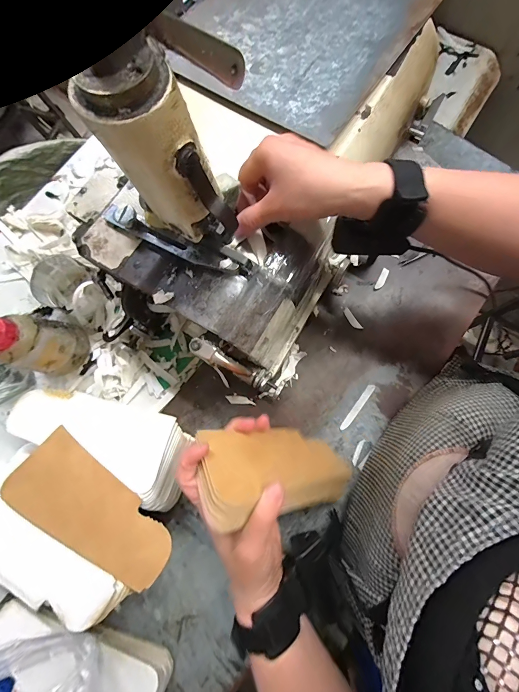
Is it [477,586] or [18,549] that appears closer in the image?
[477,586]

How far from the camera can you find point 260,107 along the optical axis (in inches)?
12.42

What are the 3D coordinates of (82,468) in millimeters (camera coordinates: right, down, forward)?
(-176, 121, 359)

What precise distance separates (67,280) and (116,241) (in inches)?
7.25

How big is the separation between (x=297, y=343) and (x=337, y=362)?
58 millimetres

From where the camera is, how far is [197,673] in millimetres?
379

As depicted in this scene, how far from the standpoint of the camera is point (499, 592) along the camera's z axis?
149 mm

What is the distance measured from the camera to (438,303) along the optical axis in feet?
1.33

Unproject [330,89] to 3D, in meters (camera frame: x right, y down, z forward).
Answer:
(0.078, -0.278, 0.310)

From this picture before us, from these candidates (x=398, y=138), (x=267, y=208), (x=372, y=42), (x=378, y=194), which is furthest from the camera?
(x=398, y=138)

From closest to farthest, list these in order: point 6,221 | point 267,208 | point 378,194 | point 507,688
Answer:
point 507,688
point 378,194
point 267,208
point 6,221

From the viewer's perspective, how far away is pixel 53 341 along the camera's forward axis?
388mm

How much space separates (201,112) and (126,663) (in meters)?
0.60

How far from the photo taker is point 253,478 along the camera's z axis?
0.29 meters

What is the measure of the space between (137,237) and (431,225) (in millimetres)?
267

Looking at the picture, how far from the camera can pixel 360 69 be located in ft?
1.02

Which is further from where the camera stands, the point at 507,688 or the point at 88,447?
the point at 88,447

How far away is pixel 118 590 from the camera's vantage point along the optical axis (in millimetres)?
329

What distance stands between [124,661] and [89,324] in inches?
14.33

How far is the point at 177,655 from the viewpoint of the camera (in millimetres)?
381

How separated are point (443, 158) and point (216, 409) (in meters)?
0.49

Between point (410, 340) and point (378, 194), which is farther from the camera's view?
point (410, 340)

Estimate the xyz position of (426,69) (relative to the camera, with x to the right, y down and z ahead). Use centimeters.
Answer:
(20.9, -34.5, 34.3)
